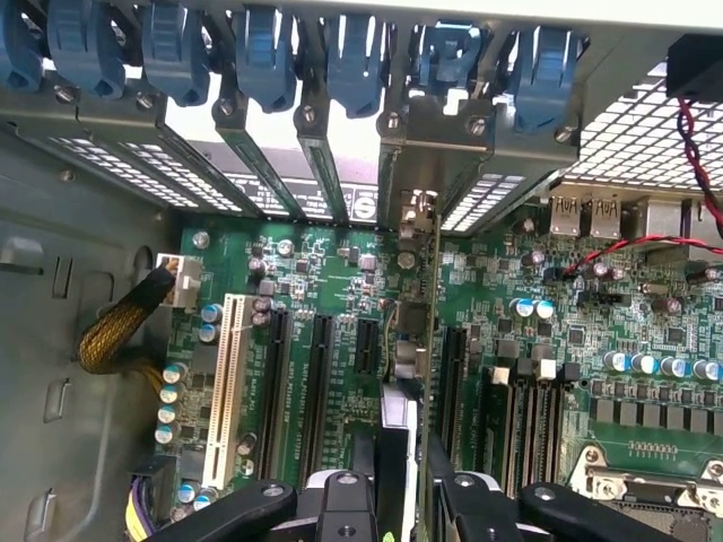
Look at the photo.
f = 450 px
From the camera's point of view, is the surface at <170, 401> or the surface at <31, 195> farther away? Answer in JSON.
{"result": "surface at <170, 401>"}

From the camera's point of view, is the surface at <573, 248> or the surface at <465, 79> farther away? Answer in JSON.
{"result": "surface at <573, 248>"}

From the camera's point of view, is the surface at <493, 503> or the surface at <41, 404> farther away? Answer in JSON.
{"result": "surface at <41, 404>"}

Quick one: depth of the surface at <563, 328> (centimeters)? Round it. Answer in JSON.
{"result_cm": 21}

